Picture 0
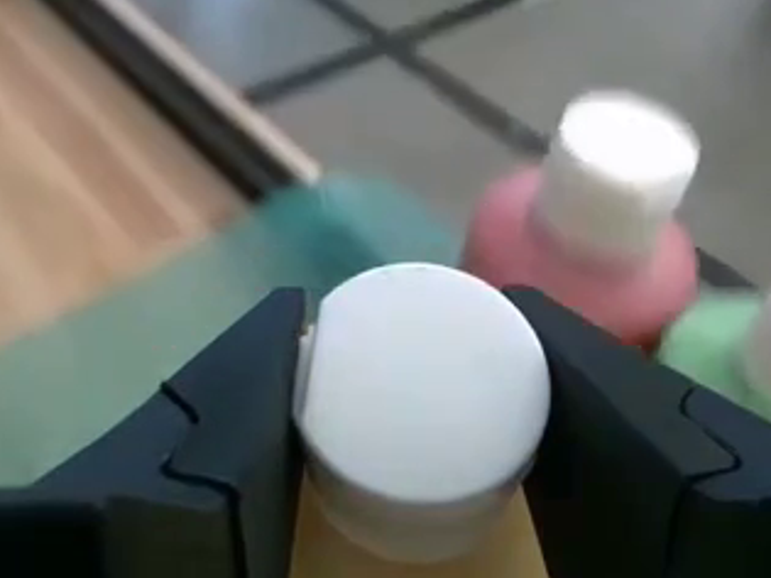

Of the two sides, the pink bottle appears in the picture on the right.
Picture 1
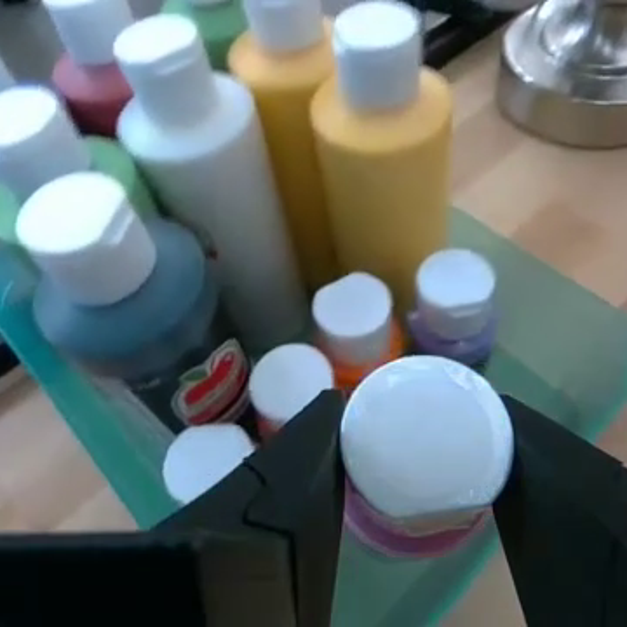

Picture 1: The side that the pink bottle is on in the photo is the left.
